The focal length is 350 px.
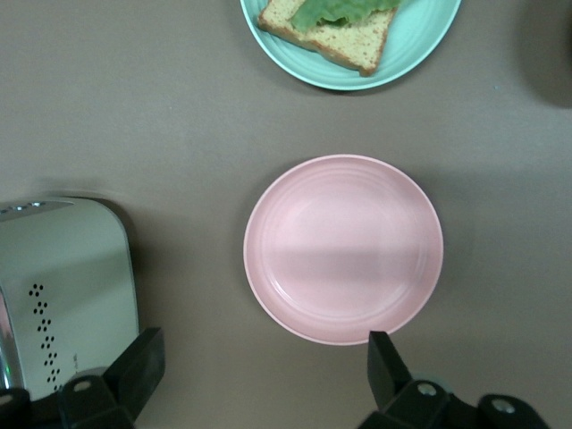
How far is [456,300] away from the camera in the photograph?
37.3cm

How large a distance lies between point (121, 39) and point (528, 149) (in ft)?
1.372

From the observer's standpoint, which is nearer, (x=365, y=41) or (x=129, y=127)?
(x=365, y=41)

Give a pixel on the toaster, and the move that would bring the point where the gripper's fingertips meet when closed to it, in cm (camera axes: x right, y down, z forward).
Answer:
(63, 286), offset (-16.2, -1.0, 9.8)

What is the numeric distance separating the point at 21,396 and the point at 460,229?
0.367 metres

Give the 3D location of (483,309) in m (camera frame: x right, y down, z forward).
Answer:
(0.211, 0.099, 0.373)

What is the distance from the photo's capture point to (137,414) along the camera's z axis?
0.125 metres

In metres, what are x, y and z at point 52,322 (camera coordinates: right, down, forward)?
(-0.173, 0.076, 0.250)

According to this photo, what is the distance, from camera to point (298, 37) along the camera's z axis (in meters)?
0.311

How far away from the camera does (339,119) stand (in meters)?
0.345

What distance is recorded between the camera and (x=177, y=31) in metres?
0.337

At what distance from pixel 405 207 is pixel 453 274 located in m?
0.094

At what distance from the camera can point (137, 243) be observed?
14.98 inches

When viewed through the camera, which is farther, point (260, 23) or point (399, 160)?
point (399, 160)

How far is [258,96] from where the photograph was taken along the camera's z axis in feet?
1.131

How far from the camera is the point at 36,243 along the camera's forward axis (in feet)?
0.828

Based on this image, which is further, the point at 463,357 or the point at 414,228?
the point at 463,357

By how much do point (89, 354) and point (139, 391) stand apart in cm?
20.7
